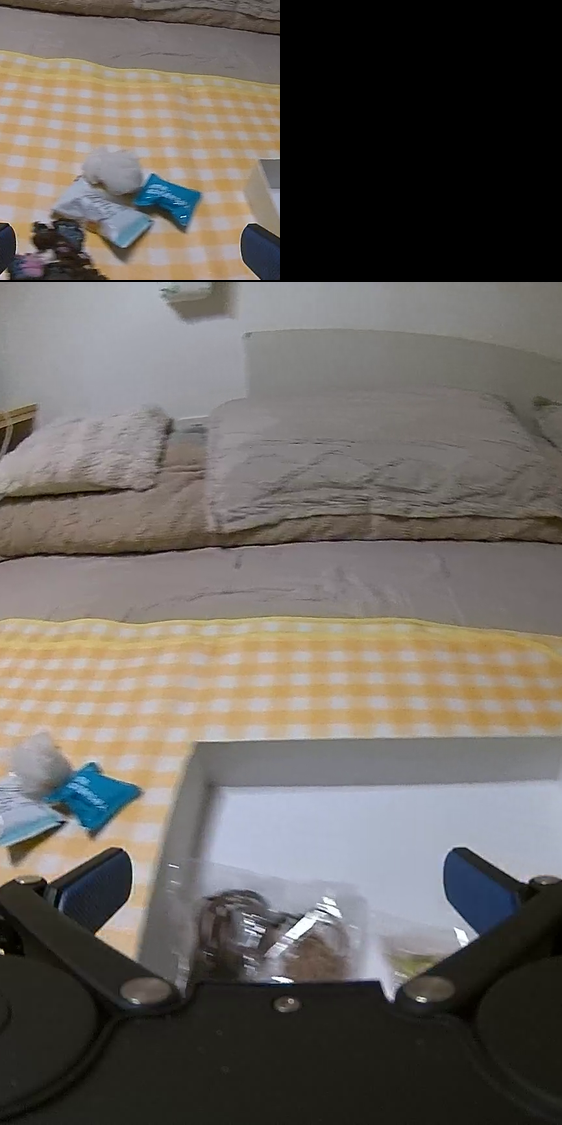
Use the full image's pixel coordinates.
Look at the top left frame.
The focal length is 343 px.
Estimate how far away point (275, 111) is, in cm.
56.2
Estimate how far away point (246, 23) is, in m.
0.856
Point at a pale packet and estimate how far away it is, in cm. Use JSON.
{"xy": [102, 215], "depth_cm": 33.0}
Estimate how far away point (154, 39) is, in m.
0.731
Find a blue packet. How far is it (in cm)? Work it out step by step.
Position in the image: (167, 194)
Endpoints: (143, 186), (193, 212)
Apparent size = √((193 - 143)² + (212 - 186)²) = 56 px
Real size ≈ 6.5 cm
Distance from the camera = focal length × real size / apparent size = 343 × 6.5 / 56 = 39.8 cm
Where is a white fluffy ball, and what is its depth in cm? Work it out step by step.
Position in the image: (112, 170)
Endpoints: (82, 167), (145, 176)
Apparent size = √((145 - 82)² + (176 - 167)²) = 64 px
Real size ≈ 7.2 cm
Distance from the camera = focal length × real size / apparent size = 343 × 7.2 / 64 = 38.6 cm
